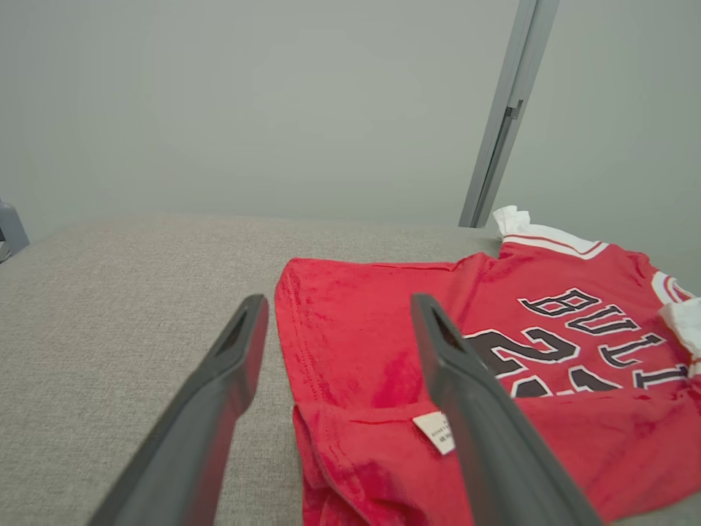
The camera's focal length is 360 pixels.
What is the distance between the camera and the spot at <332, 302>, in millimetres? The spot at <332, 302> sits about 279 mm away.
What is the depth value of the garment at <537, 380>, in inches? I'd estimate 9.0 in.
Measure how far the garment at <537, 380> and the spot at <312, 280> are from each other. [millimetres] 179 mm or so.
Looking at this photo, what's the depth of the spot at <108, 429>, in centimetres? It's 18.7 cm away.
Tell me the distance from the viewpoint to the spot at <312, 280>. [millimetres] 295 mm or so.
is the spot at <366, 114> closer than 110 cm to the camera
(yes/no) yes
